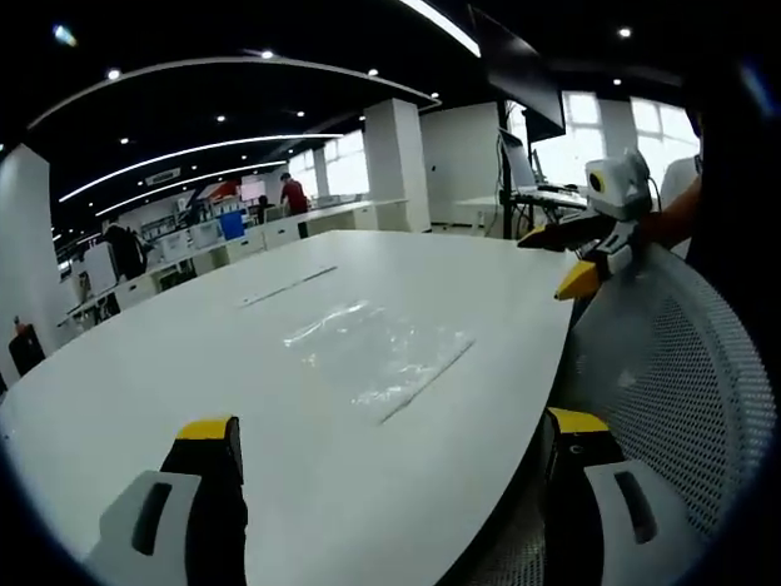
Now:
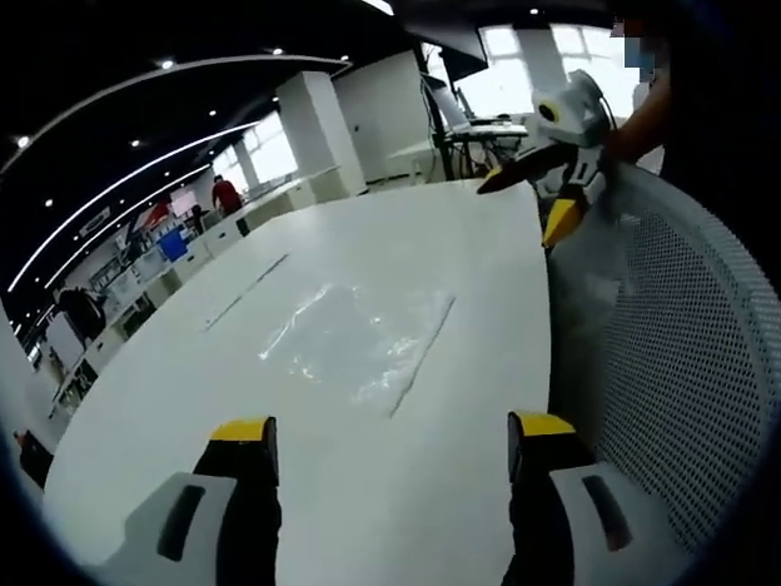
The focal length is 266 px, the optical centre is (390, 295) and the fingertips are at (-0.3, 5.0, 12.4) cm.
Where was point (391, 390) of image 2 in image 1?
[389, 403]
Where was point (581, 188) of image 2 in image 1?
[605, 255]
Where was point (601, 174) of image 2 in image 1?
[629, 247]
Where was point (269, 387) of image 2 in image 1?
[281, 372]
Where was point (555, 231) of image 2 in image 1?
[569, 287]
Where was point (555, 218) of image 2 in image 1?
[571, 275]
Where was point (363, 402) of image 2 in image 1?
[360, 407]
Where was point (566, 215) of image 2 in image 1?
[583, 276]
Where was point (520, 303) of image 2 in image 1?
[530, 361]
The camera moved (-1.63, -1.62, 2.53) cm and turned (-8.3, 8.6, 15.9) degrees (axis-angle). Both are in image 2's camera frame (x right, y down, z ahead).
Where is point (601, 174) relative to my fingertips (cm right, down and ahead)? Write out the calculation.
Same point in image 1: (629, 247)
Lens distortion: large, but it has little effect on this depth
Without the rotation = (629, 247) rotated by (8.3, -8.6, -15.9) degrees = (550, 158)
Disparity in x = 550 − 601 = -51 px
Pixels from centre = 550 − 390 = 160 px
Depth = (focal length × move right − pixels from centre × move ahead) / disparity = (266 × (-1.63) − 160 × 2.53) / (-51) = (-433.58 − 404.8) / (-51) = -838.38 / (-51) = 16.4 cm
Right of the camera ≈ 19.1 cm
Down from the camera ≈ -10.9 cm
From the fingertips = (right, down, depth) − fingertips = (19.1, -10.9, 16.4) − (-0.3, 5.0, 12.4) = (19.4, -15.9, 4.0) cm
Would closing now pinch that exact spot? no
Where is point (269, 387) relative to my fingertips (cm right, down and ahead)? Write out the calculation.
Same point in image 1: (281, 372)
Lens distortion: too large to triangulate
Depth by eye ≈ 28.3 cm
Right of the camera ≈ -14.6 cm
Down from the camera ≈ 11.1 cm
From the fingertips = (right, down, depth) − fingertips = (-14.6, 11.1, 28.3) − (-0.3, 5.0, 12.4) = (-14.3, 6.1, 15.9) cm
Would closing now pinch that exact spot? no
